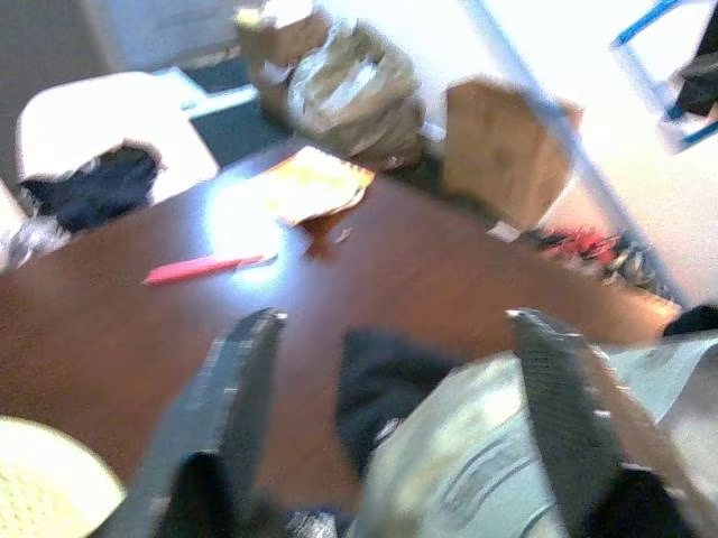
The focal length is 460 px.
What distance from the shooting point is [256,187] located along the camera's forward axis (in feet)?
2.04

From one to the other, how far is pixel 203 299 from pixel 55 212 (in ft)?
1.59

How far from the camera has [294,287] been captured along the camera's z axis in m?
0.47

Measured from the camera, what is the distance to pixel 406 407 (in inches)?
10.00

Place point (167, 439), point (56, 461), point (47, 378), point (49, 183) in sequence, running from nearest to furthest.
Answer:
point (167, 439) → point (56, 461) → point (47, 378) → point (49, 183)

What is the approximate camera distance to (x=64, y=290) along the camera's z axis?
492mm

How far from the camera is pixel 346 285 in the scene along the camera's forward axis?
18.32 inches

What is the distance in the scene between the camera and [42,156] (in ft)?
2.88

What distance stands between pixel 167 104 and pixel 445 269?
2.453ft

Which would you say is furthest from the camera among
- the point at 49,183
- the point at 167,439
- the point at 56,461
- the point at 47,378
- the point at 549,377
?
the point at 49,183

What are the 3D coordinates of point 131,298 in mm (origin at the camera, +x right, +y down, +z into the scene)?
(-238, 36, 476)

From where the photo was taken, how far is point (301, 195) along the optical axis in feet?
1.95

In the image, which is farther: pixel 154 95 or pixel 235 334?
pixel 154 95

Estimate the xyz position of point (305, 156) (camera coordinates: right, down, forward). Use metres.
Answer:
(-0.081, -0.160, 0.681)

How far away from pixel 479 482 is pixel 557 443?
62 mm

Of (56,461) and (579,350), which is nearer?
(579,350)

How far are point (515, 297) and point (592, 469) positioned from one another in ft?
1.23

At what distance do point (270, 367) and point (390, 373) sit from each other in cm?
18.2

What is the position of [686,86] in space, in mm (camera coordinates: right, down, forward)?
(193, -105, 269)

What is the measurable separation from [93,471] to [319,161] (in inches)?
19.41

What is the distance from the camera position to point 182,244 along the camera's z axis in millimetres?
541

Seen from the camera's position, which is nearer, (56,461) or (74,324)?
(56,461)

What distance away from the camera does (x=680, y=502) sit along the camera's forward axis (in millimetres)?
60
